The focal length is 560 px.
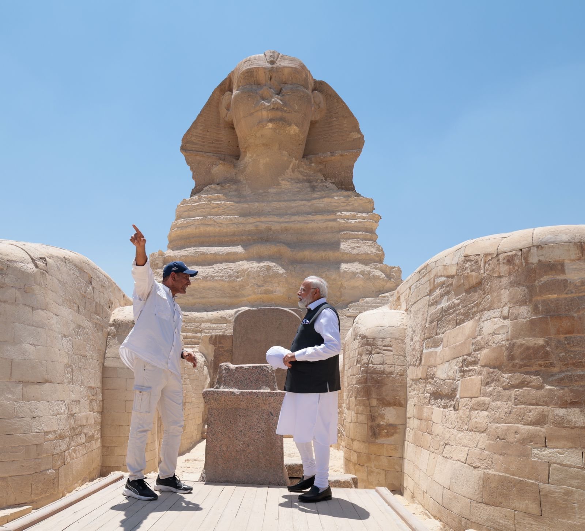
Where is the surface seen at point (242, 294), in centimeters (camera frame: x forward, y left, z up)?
(1466, 130, -76)

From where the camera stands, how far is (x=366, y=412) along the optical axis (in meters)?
6.23

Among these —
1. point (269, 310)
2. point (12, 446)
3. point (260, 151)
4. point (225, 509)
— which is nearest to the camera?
point (225, 509)

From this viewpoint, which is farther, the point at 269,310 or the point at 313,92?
the point at 313,92

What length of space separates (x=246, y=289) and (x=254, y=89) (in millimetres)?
6396

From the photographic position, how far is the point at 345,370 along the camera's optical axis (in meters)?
7.92

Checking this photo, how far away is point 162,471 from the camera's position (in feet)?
13.9

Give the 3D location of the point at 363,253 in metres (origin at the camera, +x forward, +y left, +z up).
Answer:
(15.52, -1.97, 0.32)

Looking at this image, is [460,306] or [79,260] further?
[79,260]

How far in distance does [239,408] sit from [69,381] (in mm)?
1925

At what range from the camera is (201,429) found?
1092 cm

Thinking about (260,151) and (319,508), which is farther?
(260,151)

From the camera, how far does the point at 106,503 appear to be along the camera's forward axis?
3900 mm

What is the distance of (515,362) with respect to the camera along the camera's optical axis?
13.5ft

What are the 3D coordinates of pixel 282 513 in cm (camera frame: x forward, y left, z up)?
(376, 7, -166)

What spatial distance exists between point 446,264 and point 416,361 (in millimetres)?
1203

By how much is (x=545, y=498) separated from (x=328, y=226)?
12.8m

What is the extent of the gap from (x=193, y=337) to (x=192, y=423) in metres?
3.48

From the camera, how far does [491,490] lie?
3953mm

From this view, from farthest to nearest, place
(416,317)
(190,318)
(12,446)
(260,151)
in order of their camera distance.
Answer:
(260,151) > (190,318) > (416,317) > (12,446)

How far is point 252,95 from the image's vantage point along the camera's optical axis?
55.2ft

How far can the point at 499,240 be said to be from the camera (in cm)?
450

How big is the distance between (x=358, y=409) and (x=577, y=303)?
3075 mm
